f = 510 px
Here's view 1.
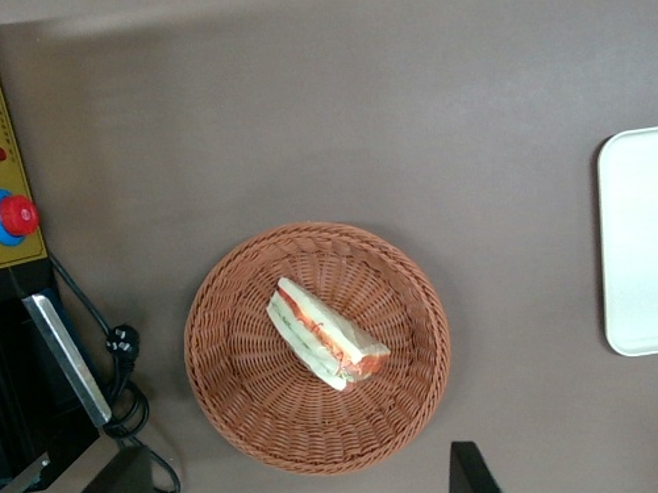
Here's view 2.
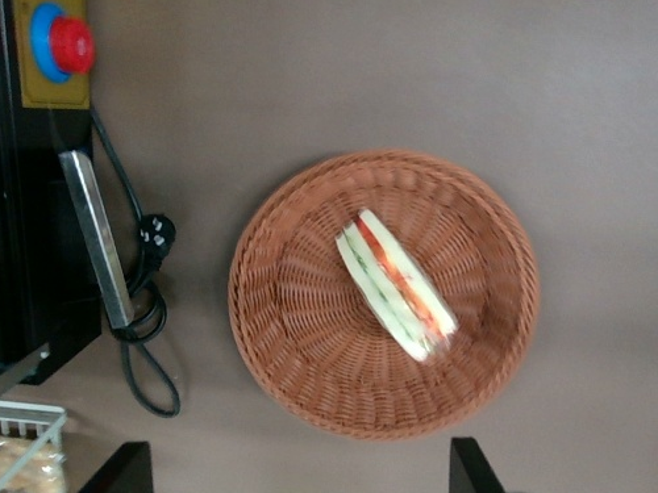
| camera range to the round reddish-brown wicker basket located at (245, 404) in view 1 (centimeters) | 60.5 |
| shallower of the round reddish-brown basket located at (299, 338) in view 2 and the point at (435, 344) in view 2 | point at (435, 344) in view 2 |
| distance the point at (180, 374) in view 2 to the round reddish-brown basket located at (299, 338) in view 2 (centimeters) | 14.5 |
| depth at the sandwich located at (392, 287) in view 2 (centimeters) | 43.5 |
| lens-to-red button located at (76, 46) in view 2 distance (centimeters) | 42.5 |
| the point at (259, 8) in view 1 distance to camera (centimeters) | 56.7 |
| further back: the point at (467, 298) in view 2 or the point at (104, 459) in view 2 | point at (104, 459) in view 2 |
